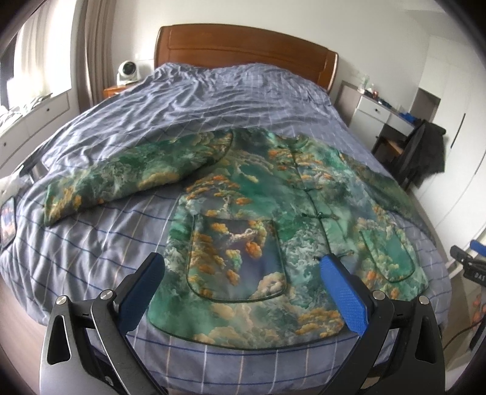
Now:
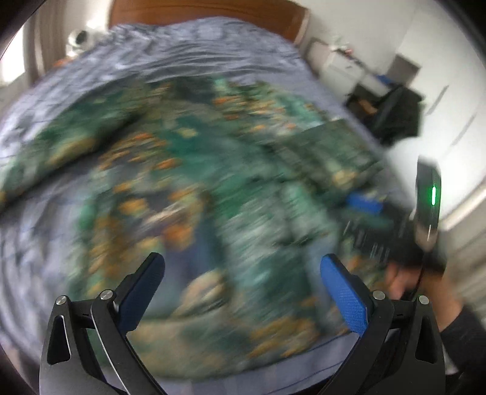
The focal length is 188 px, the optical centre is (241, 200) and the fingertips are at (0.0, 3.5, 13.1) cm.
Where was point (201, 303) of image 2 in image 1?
[267, 292]
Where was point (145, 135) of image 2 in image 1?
[221, 177]
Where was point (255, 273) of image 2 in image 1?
[302, 276]
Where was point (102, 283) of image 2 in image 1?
[195, 277]
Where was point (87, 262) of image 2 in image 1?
[182, 262]
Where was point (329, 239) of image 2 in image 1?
[353, 257]
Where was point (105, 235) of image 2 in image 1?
[197, 245]
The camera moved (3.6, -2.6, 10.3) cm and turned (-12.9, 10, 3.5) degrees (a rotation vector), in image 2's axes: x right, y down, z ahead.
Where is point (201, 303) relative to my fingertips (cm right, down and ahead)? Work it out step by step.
In image 1: (267, 292)
Lens distortion: large, but it has little effect on this depth
With the camera's turn undone = (267, 292) rotated by (12.9, -10, -3.5) degrees = (237, 243)
Parallax in y = 243 − 303 = -60 px
Pixels from centre = 243 − 200 = 43 px
Depth = (focal length × move down − pixels from centre × move ahead) / parallax = (188 × (-2.6) − 43 × 10.3) / (-60) = (-488.8 − 442.9) / (-60) = -931.7 / (-60) = 15.5 cm
Right of the camera ≈ -3.8 cm
Down from the camera ≈ 9.7 cm
From the fingertips = (right, down, depth) − fingertips = (-3.8, 9.7, 15.5) − (0.0, 3.5, 13.1) = (-3.8, 6.2, 2.4) cm
Between the fingers? no
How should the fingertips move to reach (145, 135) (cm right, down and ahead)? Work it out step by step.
In image 1: (221, 177)
Lens distortion: too large to triangulate
Depth by eye ≈ 25.9 cm
Right of the camera ≈ -15.3 cm
Down from the camera ≈ -10.5 cm
From the fingertips = (right, down, depth) − fingertips = (-15.3, -10.5, 25.9) − (0.0, 3.5, 13.1) = (-15.3, -14.0, 12.8) cm
Between the fingers? no
